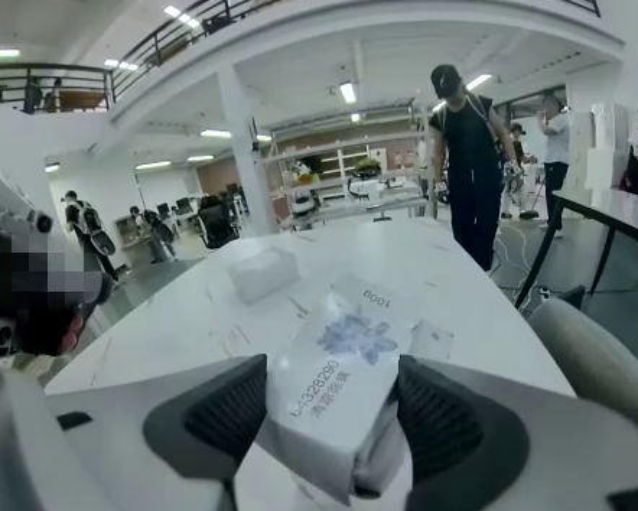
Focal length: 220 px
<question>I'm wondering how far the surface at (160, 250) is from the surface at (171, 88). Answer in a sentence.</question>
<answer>In the real scene, the surface at (171, 88) and the surface at (160, 250) are separated by 315.3 cm, point to point.</answer>
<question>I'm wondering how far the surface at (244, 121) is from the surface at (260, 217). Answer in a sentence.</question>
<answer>In the real scene, the surface at (260, 217) and the surface at (244, 121) are separated by 114.7 cm, point to point.</answer>
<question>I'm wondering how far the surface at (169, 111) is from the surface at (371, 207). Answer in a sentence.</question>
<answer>In the real scene, the surface at (371, 207) and the surface at (169, 111) are separated by 373.8 cm, point to point.</answer>
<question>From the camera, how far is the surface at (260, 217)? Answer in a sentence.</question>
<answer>The surface at (260, 217) sits 265.7 cm from the camera.</answer>
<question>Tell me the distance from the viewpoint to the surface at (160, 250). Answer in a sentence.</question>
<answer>The camera sees the surface at (160, 250) at a depth of 410.6 cm.</answer>
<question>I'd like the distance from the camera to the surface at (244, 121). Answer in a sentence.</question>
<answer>The surface at (244, 121) appears at a camera distance of 221.7 cm.</answer>
